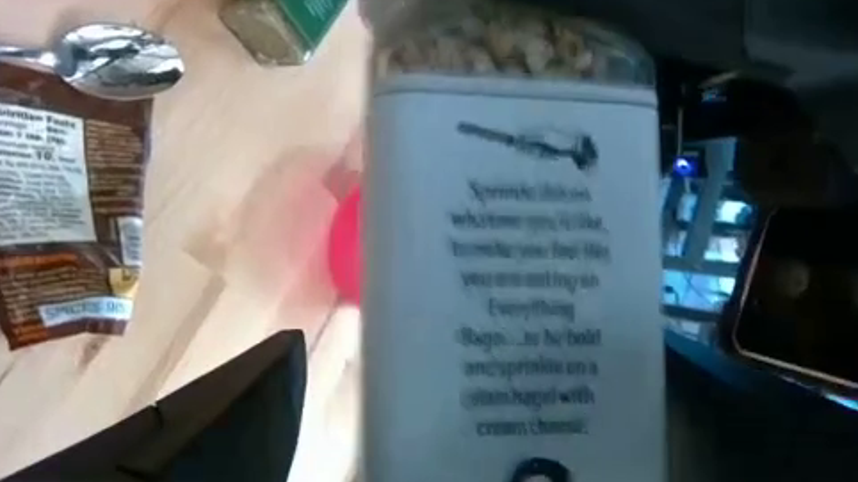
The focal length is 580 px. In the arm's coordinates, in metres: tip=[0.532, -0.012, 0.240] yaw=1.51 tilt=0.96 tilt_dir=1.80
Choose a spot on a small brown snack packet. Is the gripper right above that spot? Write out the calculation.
Small brown snack packet: at (61, 141)
Where the gripper would land: (16, 265)
Offset right in the picture ≈ 0.025 m
Offset up in the picture ≈ 0.054 m
Picture right, in the arm's axes = (cos(yaw), sin(yaw)) = (cos(1.51), sin(1.51)) = (0.061, 0.998)
Picture up, in the arm's axes = (-sin(yaw), cos(yaw)) = (-0.998, 0.061)
Move = offset right · picture right + offset up · picture up = 0.025 · (0.061, 0.998) + 0.054 · (-0.998, 0.061) = (-0.052, 0.028) m
Target = tip + move = (0.532, -0.012) + (-0.052, 0.028) = (0.480, 0.016) m
Distance to move = √((-0.052)² + 0.028²) = 0.059 m
Lined up (within 0.02 m)? 0.059 ≥ 0.02, so no
